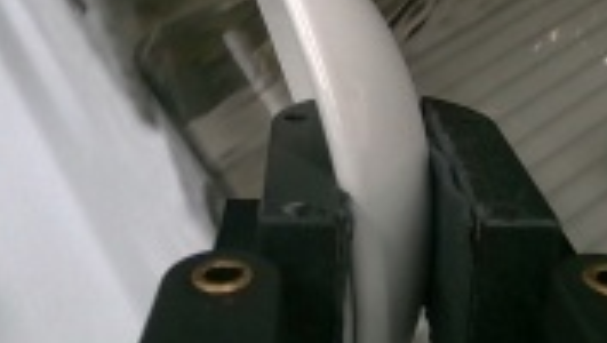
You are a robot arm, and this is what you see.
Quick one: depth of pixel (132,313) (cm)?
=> 22.8
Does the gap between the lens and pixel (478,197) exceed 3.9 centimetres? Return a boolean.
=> True
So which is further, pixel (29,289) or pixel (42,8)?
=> pixel (42,8)
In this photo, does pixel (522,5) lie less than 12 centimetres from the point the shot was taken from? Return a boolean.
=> False
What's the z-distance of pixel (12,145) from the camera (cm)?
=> 25.7
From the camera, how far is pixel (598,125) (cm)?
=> 25.4
